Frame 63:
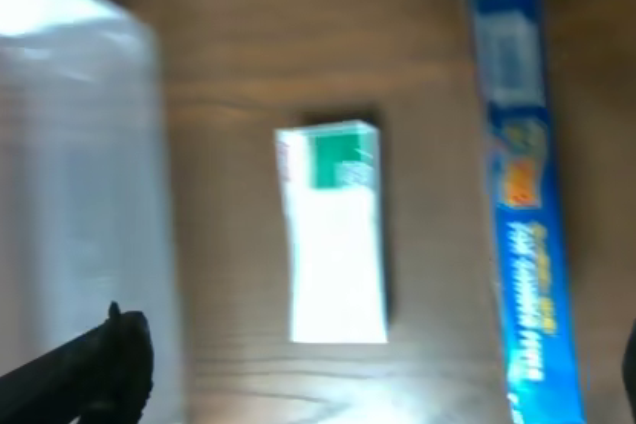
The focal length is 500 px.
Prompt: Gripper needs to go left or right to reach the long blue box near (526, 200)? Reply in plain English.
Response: Compared with the jaws, the long blue box near (526, 200) is off to the right.

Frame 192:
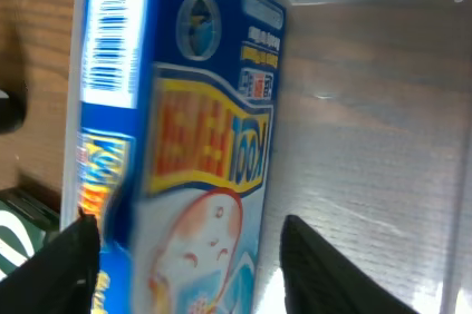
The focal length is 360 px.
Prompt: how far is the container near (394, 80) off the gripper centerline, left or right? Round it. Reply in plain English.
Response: The off-center distance of the container near (394, 80) from the gripper centerline is 9 centimetres to the right.

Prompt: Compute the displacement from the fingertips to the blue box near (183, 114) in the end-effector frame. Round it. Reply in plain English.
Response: The fingertips will meet the blue box near (183, 114) after a gripper-frame move of 0 centimetres to the left, 2 centimetres up and 3 centimetres forward.

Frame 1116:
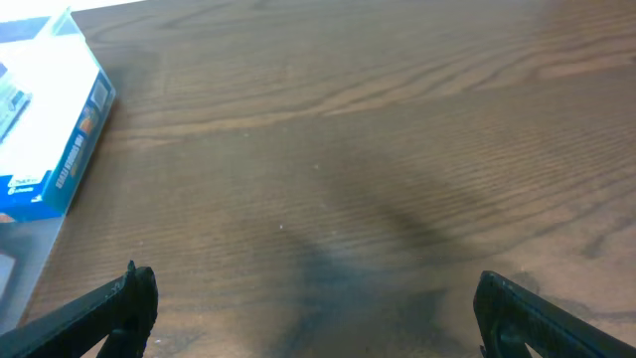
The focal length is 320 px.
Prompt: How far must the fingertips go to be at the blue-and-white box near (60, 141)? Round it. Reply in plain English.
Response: The blue-and-white box near (60, 141) sits 30 centimetres from the gripper's fingertips.

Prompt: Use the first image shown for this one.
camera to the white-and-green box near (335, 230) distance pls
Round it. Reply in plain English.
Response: The distance from the camera to the white-and-green box near (335, 230) is 28 centimetres.

